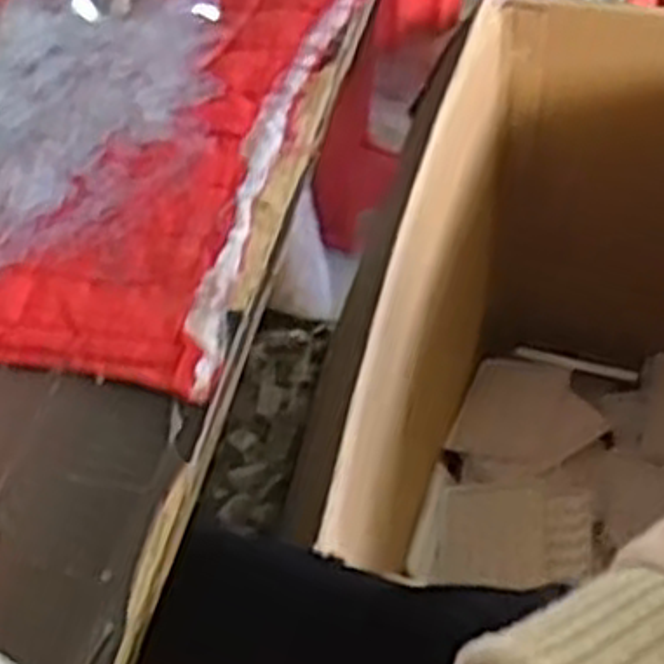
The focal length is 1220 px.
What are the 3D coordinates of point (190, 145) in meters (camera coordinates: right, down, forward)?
(-0.063, -0.082, 0.546)

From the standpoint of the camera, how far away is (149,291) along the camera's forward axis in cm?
50.8

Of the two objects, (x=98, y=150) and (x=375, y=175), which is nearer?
(x=98, y=150)

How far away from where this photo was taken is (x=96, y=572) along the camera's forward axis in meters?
0.44

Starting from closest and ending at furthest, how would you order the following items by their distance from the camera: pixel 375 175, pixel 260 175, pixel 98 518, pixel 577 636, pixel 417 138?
pixel 577 636 < pixel 98 518 < pixel 260 175 < pixel 417 138 < pixel 375 175

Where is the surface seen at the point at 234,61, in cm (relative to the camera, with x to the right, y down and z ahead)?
(-4.6, -12.5, 57.6)

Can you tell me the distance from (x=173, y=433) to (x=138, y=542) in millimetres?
46

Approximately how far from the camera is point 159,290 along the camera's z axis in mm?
509

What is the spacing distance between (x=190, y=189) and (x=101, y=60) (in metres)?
0.09

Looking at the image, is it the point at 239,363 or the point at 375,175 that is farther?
the point at 375,175

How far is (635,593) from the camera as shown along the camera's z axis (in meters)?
0.33

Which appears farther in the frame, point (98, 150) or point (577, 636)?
point (98, 150)

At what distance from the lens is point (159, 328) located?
0.49 metres

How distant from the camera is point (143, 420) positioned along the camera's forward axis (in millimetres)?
471

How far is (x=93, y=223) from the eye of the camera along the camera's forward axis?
0.53m

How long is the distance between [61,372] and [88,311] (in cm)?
2.9

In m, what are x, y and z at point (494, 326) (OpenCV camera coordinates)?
(0.159, -0.004, 1.204)

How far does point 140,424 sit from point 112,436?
0.01 metres

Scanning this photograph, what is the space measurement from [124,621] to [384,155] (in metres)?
0.92

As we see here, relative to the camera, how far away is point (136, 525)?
448 millimetres

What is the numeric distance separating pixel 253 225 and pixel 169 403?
0.09 meters

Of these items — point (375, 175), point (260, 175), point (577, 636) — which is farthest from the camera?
point (375, 175)

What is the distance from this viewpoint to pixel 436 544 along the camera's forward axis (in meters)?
1.09
